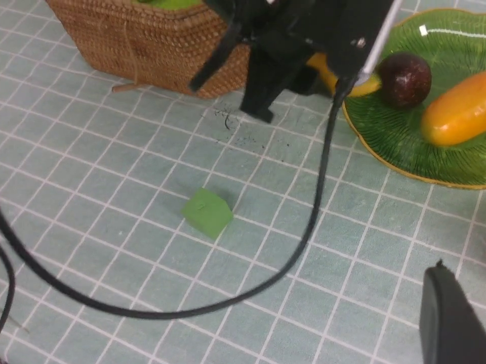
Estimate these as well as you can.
**Turned upside down by a half turn, would the image show the mango in its right half?
A) yes B) no**
B

**Which edge should a side-to-side scan start from, left or right, if the dark mangosteen is meant to come ahead of the small green block at [206, 212]?
A) right B) left**
A

**If someone at the camera is told to take the rightmost of the two, which do they pick, the small green block at [206, 212] or the mango?
A) the mango B) the small green block**
A

